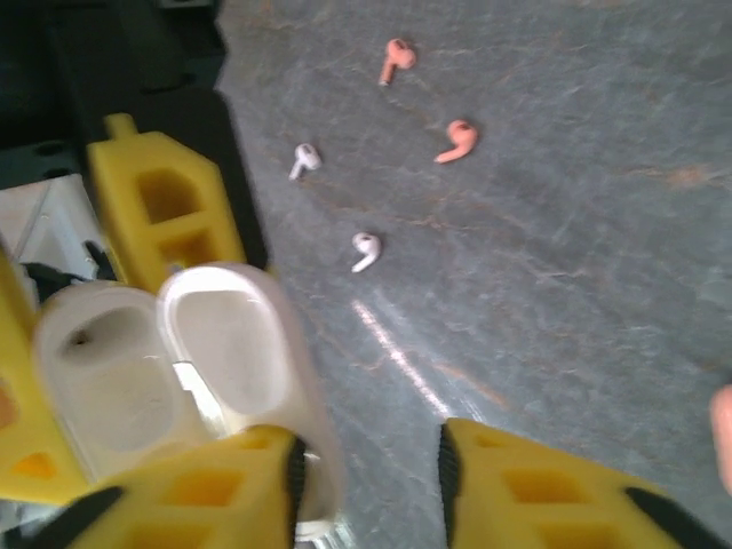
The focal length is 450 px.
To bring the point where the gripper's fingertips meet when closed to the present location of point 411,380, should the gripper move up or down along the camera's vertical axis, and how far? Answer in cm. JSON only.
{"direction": "down", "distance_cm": 4.4}

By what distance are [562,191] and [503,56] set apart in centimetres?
10.0

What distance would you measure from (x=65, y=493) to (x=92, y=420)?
0.017m

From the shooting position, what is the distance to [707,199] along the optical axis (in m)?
0.232

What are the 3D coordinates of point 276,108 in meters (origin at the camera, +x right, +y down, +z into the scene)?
(-0.086, -0.149, 0.408)

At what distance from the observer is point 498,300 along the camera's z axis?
0.292 m

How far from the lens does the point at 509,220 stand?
0.289m

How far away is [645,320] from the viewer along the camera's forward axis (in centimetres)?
24.6

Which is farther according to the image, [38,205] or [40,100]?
[38,205]

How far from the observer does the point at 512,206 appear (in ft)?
0.944

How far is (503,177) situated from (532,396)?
14.0cm

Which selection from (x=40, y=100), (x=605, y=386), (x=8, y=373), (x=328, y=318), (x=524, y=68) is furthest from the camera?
(x=328, y=318)

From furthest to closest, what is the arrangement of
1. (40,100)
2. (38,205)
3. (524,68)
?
(38,205), (524,68), (40,100)

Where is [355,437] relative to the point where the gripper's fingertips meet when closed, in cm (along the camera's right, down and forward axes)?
(-1.3, 9.6, 25.7)

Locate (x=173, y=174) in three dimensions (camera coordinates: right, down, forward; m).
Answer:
(-0.037, -0.018, 0.084)

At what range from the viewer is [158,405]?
3.13 inches

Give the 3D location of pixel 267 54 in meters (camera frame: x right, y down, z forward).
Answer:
(-0.097, -0.203, 0.417)

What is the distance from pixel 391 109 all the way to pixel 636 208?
7.24 inches

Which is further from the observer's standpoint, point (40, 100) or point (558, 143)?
point (558, 143)

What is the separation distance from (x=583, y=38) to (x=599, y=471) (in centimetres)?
27.8

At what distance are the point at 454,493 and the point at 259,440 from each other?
1.51 inches

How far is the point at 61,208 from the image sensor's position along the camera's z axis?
0.646 meters

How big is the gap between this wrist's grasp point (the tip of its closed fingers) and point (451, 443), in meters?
0.017

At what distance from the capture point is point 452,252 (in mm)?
310

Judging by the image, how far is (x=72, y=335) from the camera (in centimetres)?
7.4

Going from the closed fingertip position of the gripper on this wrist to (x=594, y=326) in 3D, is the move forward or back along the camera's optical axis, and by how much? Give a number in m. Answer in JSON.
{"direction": "forward", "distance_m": 0.167}
